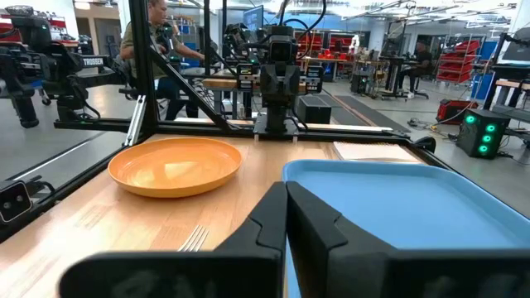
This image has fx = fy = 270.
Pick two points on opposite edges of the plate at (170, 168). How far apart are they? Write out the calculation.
Real span ≈ 23.7 cm
Edge pixels: (108, 168), (238, 168)
Span in pixels = 238 − 108 = 130 px
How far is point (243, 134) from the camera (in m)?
0.78
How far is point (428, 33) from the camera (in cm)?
500.1
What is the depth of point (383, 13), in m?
5.06
